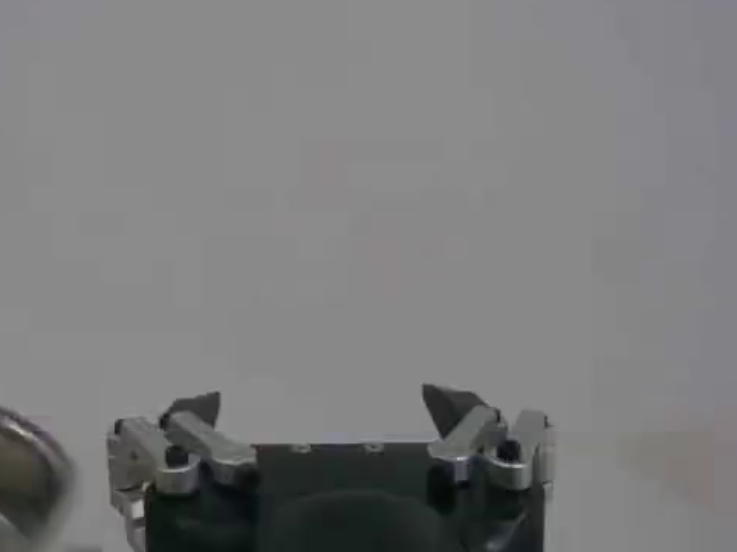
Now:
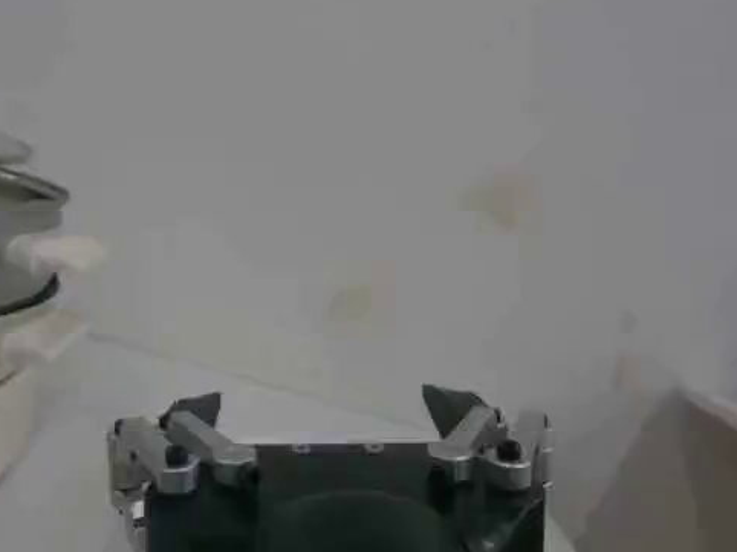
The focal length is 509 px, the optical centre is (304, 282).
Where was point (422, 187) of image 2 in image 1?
[502, 393]
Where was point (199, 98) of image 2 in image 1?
[234, 287]
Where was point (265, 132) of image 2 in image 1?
[307, 325]
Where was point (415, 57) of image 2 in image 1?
[482, 239]
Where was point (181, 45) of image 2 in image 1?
[217, 231]
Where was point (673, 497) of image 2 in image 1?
out of view
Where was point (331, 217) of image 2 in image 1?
[387, 428]
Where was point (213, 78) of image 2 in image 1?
[250, 266]
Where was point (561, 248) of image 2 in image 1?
[708, 479]
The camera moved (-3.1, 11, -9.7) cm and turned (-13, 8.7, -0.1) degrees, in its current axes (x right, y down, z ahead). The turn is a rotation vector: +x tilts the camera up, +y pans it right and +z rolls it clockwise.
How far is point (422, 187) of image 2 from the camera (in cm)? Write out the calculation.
In image 1: (502, 393)
Lens distortion: small
Without the rotation = (502, 393) rotated by (13, -8.7, 0.1) degrees = (414, 274)
Disparity in y = 274 − 187 = 87 px
Pixels from centre = 274 − 282 = -8 px
Depth = (focal length × move down − pixels from centre × move ahead) ÷ disparity = (509 × 11 − (-8) × (-9.7)) ÷ 87 = (5599 − 77.6) ÷ 87 = 5521.4 ÷ 87 = 63.5 cm
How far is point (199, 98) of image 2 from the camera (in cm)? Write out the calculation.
In image 1: (234, 287)
Lens distortion: small
Without the rotation = (234, 287) rotated by (13, -8.7, 0.1) degrees = (150, 167)
Disparity in y = 167 − 98 = 69 px
Pixels from centre = 167 − 282 = -115 px
Depth = (focal length × move down − pixels from centre × move ahead) ÷ disparity = (509 × 11 − (-115) × (-9.7)) ÷ 69 = (5599 − 1115.5) ÷ 69 = 4483.5 ÷ 69 = 65.0 cm
